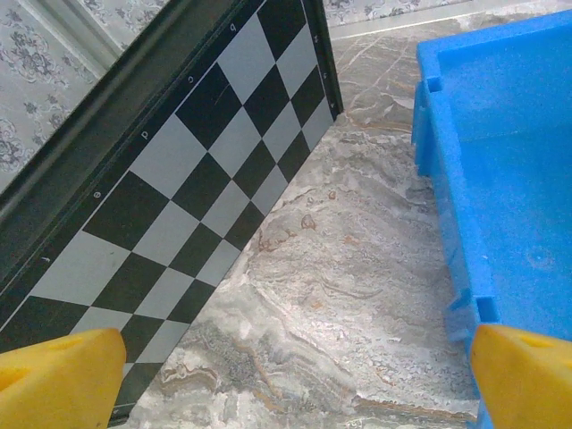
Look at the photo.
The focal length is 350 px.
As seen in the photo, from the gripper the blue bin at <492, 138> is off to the right.
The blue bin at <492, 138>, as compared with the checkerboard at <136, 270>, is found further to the right in the image.
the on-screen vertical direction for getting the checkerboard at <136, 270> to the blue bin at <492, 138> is up
